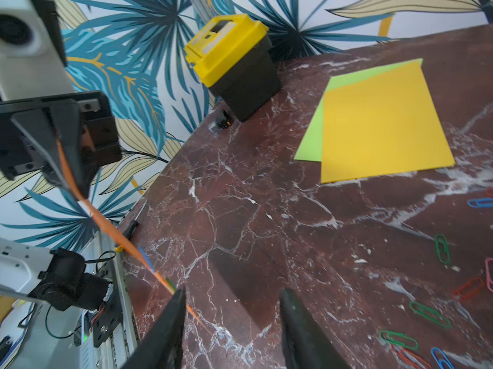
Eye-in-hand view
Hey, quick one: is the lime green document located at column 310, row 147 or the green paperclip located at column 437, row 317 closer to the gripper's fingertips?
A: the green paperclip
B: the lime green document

A

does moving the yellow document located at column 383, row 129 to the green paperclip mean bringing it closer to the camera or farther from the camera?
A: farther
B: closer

B

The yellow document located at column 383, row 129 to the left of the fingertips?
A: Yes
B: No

B

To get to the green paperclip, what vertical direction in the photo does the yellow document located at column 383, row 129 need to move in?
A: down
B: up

A

